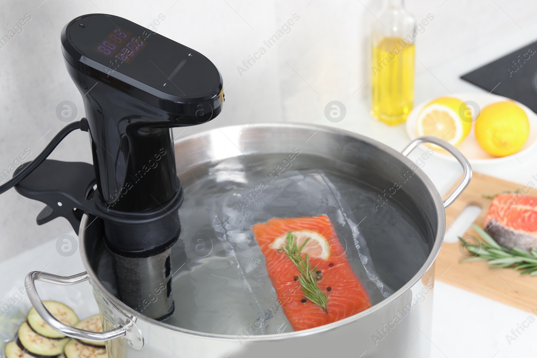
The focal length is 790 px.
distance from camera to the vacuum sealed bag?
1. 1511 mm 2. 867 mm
2
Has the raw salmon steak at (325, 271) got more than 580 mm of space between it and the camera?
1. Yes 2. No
1
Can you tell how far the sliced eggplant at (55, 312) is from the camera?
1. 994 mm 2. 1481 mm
1
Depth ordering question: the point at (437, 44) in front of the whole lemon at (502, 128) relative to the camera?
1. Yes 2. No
2
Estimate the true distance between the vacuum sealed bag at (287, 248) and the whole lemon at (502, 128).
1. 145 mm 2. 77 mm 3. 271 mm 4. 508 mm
4
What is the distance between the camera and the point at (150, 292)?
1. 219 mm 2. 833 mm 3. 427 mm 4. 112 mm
2
